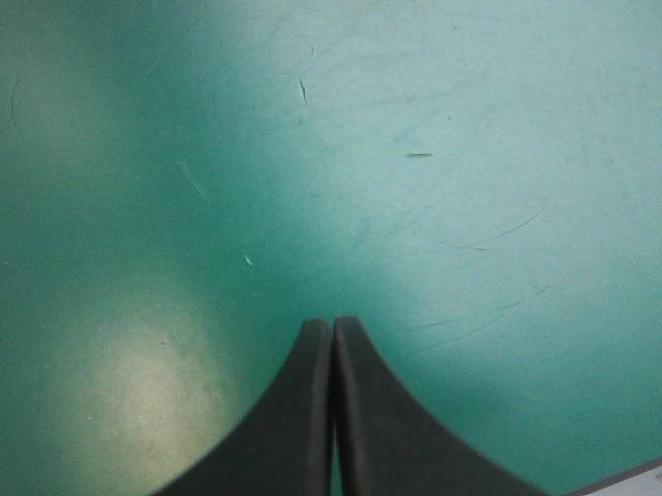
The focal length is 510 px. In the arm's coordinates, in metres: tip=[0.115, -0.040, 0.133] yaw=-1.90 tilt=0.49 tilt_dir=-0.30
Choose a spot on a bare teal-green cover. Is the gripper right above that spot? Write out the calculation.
Bare teal-green cover: at (467, 155)
Where the gripper would land: (334, 332)
Offset right in the picture: about 0.051 m
Offset up in the picture: about 0.062 m
Picture right, in the arm's axes = (cos(yaw), sin(yaw)) = (cos(-1.90), sin(-1.90)) = (-0.323, -0.946)
Picture up, in the arm's axes = (-sin(yaw), cos(yaw)) = (0.946, -0.323)
Move = offset right * picture right + offset up * picture up = 0.051 * (-0.323, -0.946) + 0.062 * (0.946, -0.323) = (0.042, -0.068) m
Goal = tip + move = (0.115, -0.040) + (0.042, -0.068) = (0.157, -0.108) m
Length of the move = sqrt(0.042^2 + (-0.068)^2) = 0.080 m
Lined up (within 0.02 m)? 0.080 >= 0.02, so no
